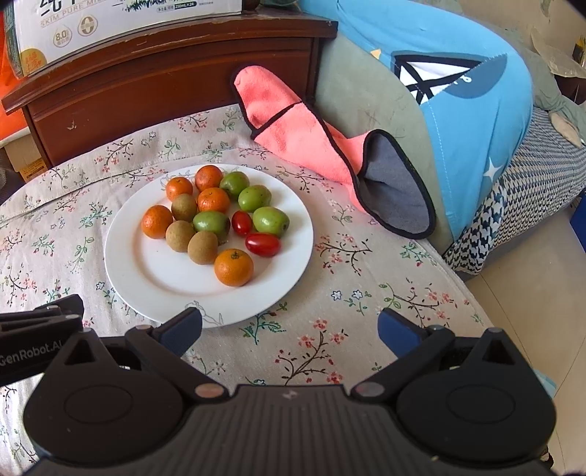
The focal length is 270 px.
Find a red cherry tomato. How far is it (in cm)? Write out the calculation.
Pixel: (265, 245)
Edge pixels: (245, 244), (280, 246)
Size in pixels = √((280 - 245)² + (246 - 244)²) = 35 px
Actual size ≈ 3.1 cm
Distance from the camera = focal length · actual size / size in pixels = 270 · 3.1 / 35 = 23.9 cm
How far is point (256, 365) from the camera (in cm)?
19.0
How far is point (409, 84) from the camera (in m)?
0.236
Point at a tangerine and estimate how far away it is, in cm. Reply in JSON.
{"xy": [178, 185], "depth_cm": 26.4}
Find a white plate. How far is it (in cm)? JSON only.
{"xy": [155, 280], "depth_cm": 21.9}
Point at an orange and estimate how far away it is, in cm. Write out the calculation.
Pixel: (233, 265)
Edge pixels: (214, 267), (253, 267)
Size in pixels = 253 - 214 = 39 px
Actual size ≈ 3.2 cm
Distance from the camera = focal length · actual size / size in pixels = 270 · 3.2 / 39 = 22.2 cm
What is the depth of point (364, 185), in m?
0.321
